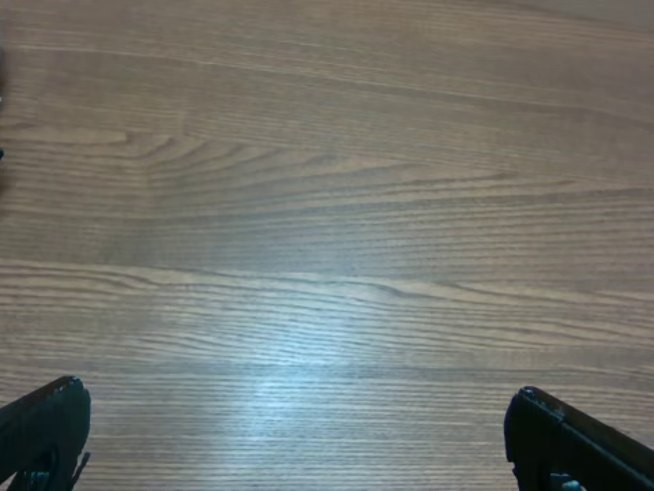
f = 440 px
1. Can you tell me which is farther away, pixel (403, 356) or pixel (544, 278)? Tell me briefly.
It's pixel (544, 278).
2. Can you tell me which is farther away, pixel (440, 67) or pixel (116, 150)? Tell me briefly.
It's pixel (440, 67).
3. Can you tell me which is farther away, pixel (247, 67) or pixel (349, 352)? Tell me briefly.
It's pixel (247, 67).
